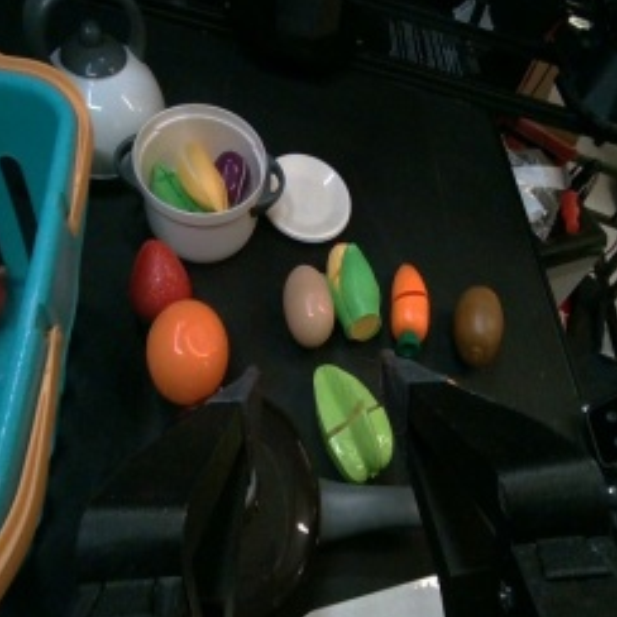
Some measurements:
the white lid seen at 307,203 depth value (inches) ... 17.2
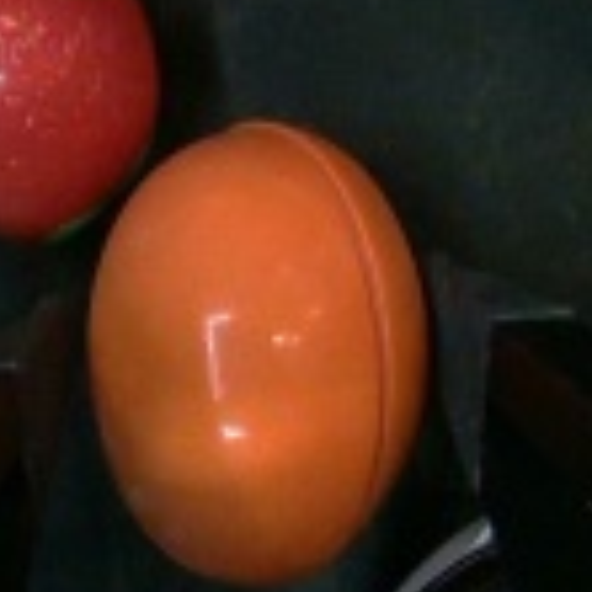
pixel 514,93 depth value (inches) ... 6.9
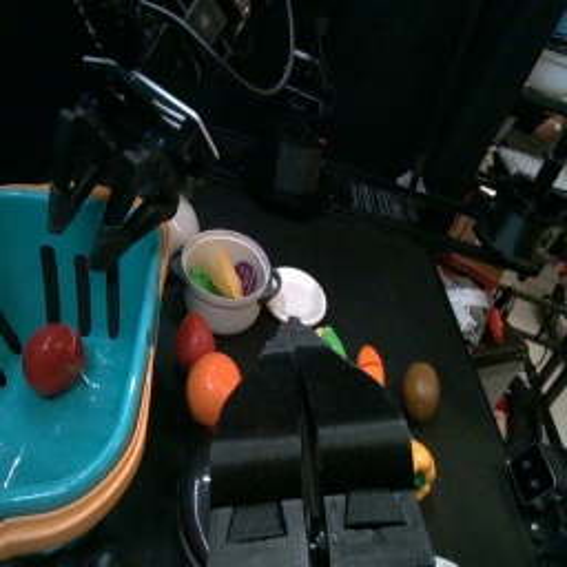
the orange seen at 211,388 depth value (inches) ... 13.6
